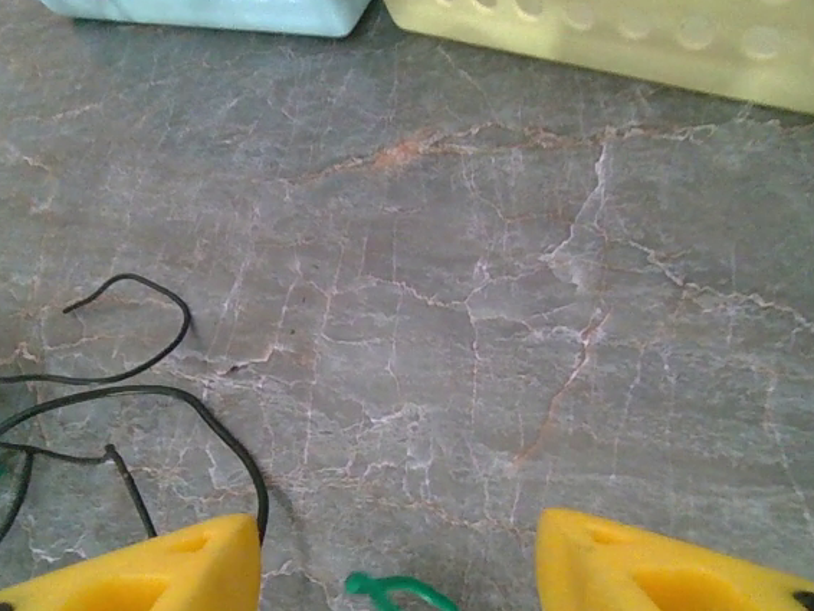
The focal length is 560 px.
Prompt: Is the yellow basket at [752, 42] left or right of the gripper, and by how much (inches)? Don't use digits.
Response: three inches right

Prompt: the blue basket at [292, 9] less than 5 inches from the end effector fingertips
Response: no

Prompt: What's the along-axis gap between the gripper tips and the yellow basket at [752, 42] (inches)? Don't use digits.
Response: three inches

